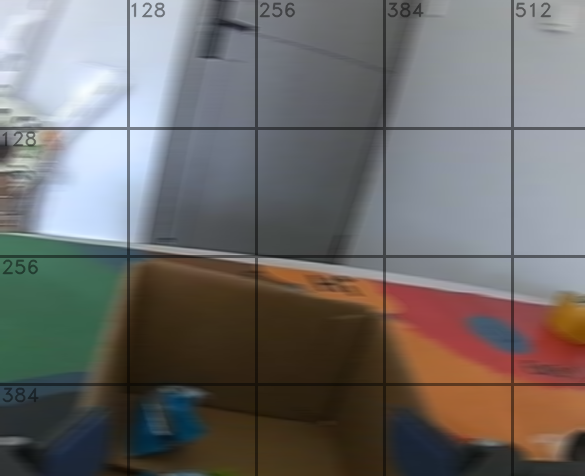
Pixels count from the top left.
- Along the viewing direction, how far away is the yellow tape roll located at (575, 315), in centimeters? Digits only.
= 66.3
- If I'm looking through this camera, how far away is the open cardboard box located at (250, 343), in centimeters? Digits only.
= 31.6
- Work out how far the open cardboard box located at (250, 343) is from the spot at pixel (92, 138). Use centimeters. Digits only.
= 170.8
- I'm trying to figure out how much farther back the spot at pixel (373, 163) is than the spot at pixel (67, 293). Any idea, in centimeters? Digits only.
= 175.0
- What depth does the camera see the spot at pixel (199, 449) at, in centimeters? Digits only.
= 29.1
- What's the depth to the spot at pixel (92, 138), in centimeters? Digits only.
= 180.4
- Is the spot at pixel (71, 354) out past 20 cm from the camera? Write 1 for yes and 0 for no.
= 1
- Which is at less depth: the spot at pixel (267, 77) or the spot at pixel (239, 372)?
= spot at pixel (239, 372)
